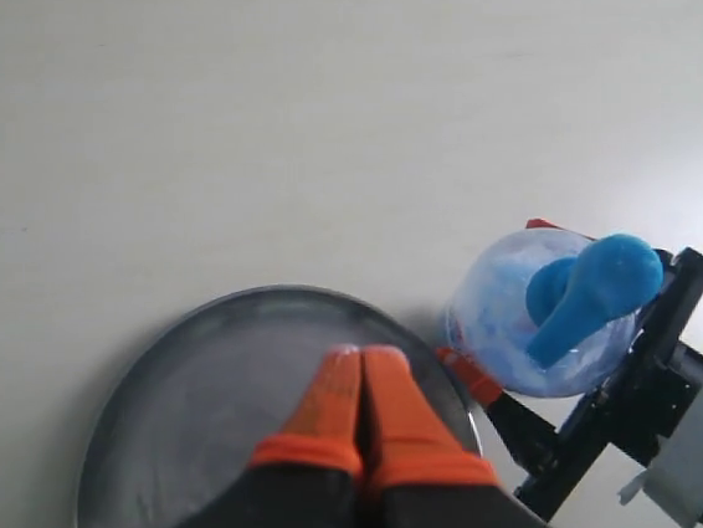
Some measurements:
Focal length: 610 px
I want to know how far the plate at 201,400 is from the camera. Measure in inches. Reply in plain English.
Close to 16.0 inches.
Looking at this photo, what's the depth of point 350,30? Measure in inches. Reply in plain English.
Its depth is about 22.9 inches.
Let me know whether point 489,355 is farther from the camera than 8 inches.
Yes.
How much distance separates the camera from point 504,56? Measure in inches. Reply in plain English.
Around 24.9 inches.
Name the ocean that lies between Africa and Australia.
The Indian Ocean lies between Africa and Australia.
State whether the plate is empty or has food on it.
No food can be seen on the visible part of the plate.
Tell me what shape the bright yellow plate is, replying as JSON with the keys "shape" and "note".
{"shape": "round", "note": "The plate is dark grey, not bright yellow."}
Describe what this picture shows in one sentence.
A gripper with orange fingertips is over a dark grey round plate on a pale surface, while another gripper at the right holds a clear bottle with a blue pump top.
